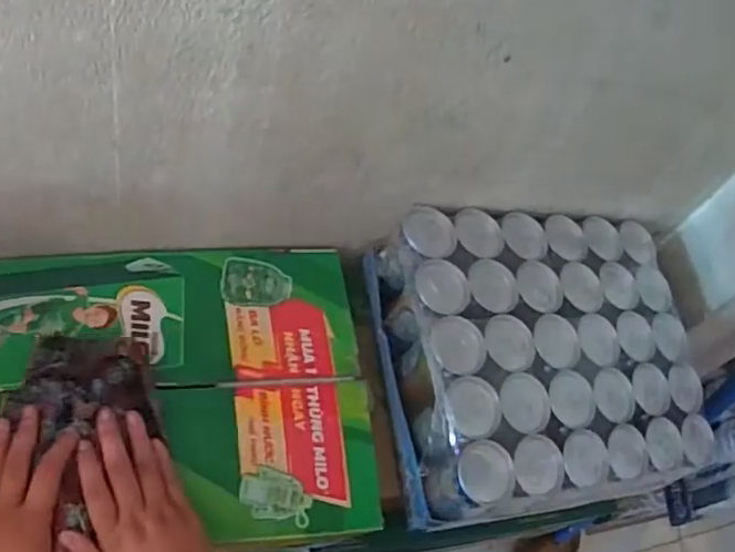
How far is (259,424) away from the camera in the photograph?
538 millimetres

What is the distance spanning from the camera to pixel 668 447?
59.6cm

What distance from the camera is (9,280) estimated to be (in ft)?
1.719

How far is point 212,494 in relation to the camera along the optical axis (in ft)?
1.636

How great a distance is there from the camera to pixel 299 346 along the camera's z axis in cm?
57.5

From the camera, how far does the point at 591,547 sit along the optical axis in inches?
46.86
